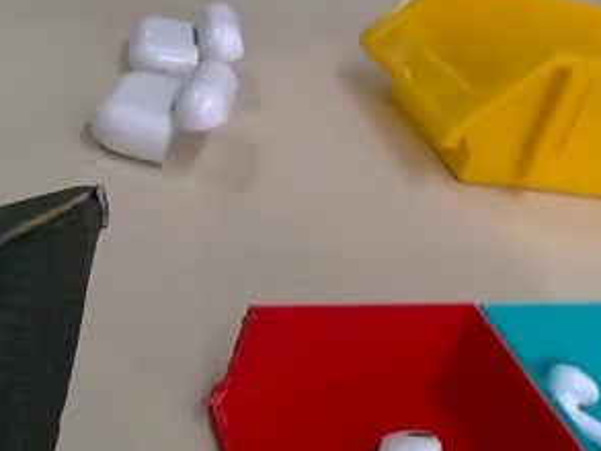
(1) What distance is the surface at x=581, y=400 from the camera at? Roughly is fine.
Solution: 26 centimeters
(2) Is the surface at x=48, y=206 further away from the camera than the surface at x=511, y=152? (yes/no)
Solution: no
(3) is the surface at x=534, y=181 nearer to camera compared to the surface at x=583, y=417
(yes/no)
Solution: no
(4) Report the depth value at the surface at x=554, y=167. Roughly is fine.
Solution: 41 centimeters
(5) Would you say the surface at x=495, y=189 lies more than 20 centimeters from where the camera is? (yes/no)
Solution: yes
